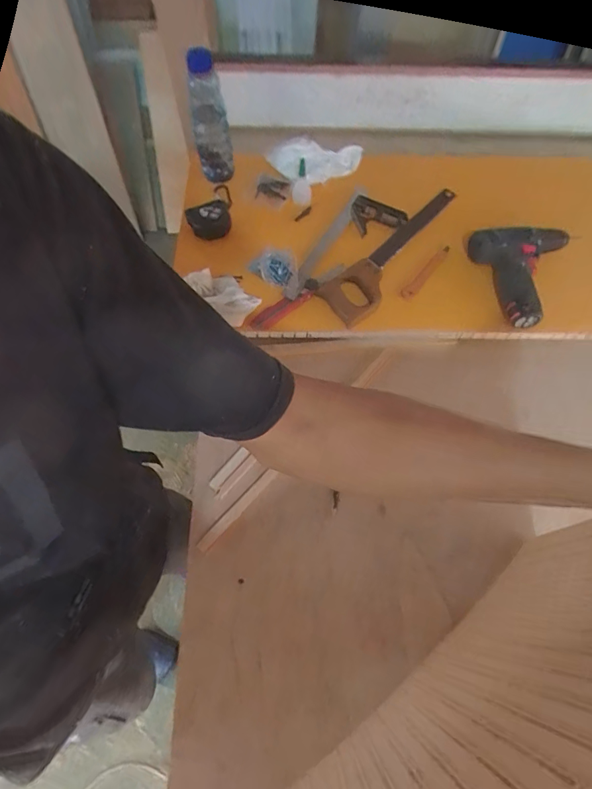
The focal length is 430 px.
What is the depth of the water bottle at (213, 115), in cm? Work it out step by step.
Endpoints: (196, 46), (220, 183)
True span: about 25.5 cm
Apparent span = sqrt((220 - 196)^2 + (183 - 46)^2) = 139 px
Depth = focal length * true span / apparent span = 430 * 25.5 / 139 = 78.9 cm
